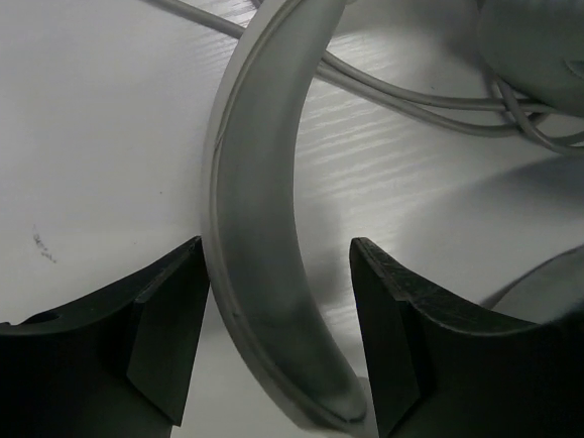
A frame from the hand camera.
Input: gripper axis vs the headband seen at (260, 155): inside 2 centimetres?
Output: No.
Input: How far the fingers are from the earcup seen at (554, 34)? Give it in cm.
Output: 10.8 centimetres.
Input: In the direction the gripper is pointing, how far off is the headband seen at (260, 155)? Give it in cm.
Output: 0.6 centimetres.
